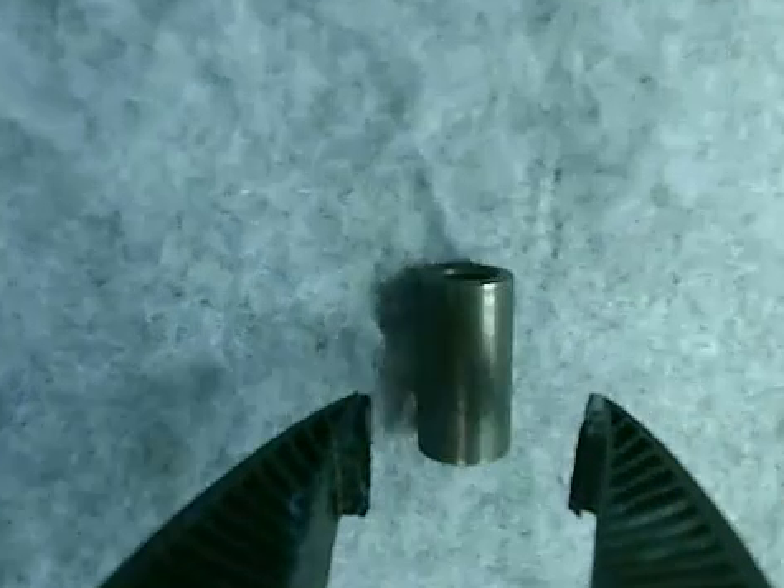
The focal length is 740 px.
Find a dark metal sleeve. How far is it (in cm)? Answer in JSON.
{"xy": [464, 357], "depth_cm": 13.3}
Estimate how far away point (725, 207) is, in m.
0.164
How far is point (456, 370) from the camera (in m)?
0.134
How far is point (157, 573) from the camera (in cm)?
8.4
